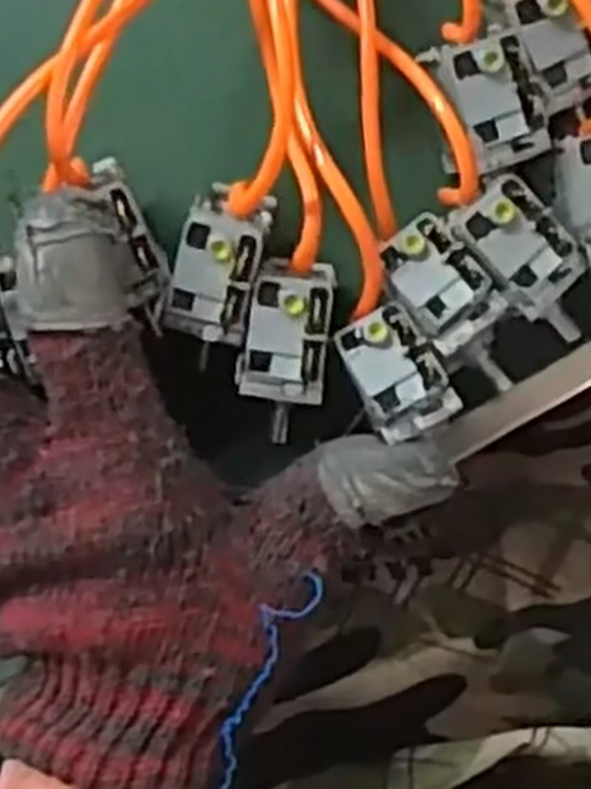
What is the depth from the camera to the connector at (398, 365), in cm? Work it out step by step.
Edge pixels: (368, 314), (425, 433)
True size across the view ≈ 3.8 cm
Apparent size = √((425 - 368)² + (433 - 314)²) = 132 px
Focal length ≈ 1130 px
Depth = focal length · true size / apparent size = 1130 · 3.8 / 132 = 32.5 cm
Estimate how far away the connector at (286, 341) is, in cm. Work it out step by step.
Edge pixels: (293, 268), (272, 442)
True size across the view ≈ 5.1 cm
Apparent size = √((293 - 272)² + (442 - 268)²) = 175 px
Depth = focal length · true size / apparent size = 1130 · 5.1 / 175 = 32.9 cm
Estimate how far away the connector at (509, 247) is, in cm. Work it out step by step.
Edge pixels: (475, 199), (580, 337)
True size across the view ≈ 5.1 cm
Apparent size = √((580 - 475)² + (337 - 199)²) = 173 px
Depth = focal length · true size / apparent size = 1130 · 5.1 / 173 = 33.3 cm
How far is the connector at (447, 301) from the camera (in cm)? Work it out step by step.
Edge pixels: (392, 237), (512, 384)
True size across the view ≈ 5.6 cm
Apparent size = √((512 - 392)² + (384 - 237)²) = 190 px
Depth = focal length · true size / apparent size = 1130 · 5.6 / 190 = 33.3 cm
